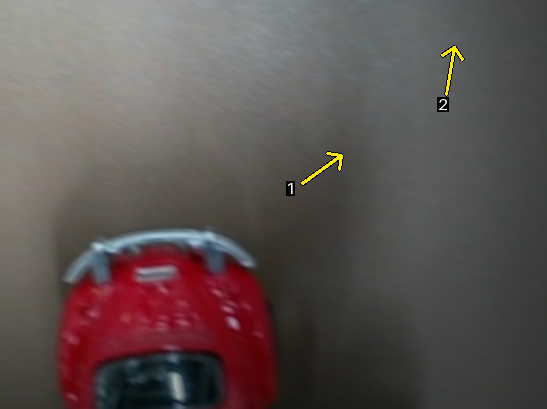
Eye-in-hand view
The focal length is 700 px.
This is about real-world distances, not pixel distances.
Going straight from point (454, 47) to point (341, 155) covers three centimetres.
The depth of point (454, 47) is fifteen centimetres.
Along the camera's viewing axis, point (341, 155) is fifteen centimetres out.
